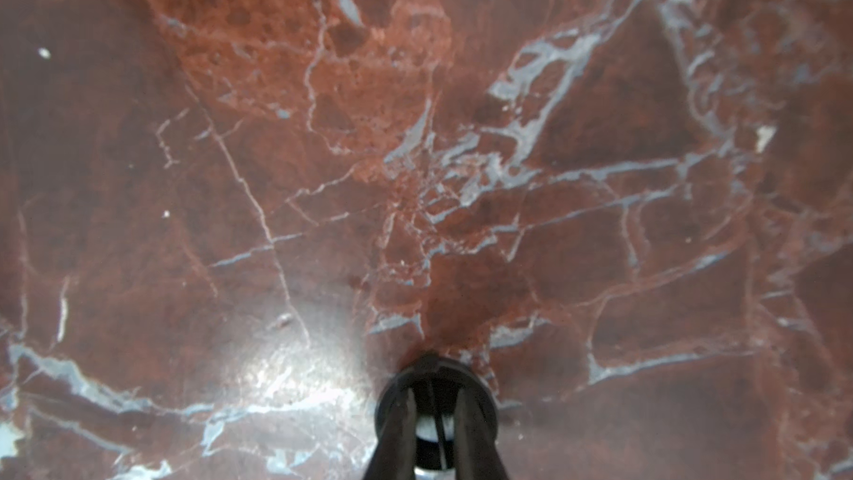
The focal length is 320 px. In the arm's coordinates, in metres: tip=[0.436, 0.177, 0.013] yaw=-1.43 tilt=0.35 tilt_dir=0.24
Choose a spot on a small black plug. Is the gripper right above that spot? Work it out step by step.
Small black plug: at (433, 375)
Where the gripper would land: (434, 401)
Gap right in the picture ≈ -0.001 m
Gap up in the picture ≈ 0.009 m
Picture right, in the arm's axes = (cos(yaw), sin(yaw)) = (cos(-1.43), sin(-1.43)) = (0.140, -0.990)
Picture up, in the arm's axes = (-sin(yaw), cos(yaw)) = (0.990, 0.140)
Move = gap right * picture right + gap up * picture up = -0.001 * (0.140, -0.990) + 0.009 * (0.990, 0.140) = (0.009, 0.002) m
New position = tip + move = (0.436, 0.177) + (0.009, 0.002) = (0.445, 0.179) m
Length of the move = sqrt(0.009^2 + 0.002^2) = 0.009 m
Lined up (within 0.02 m)? 0.009 < 0.02, so yes
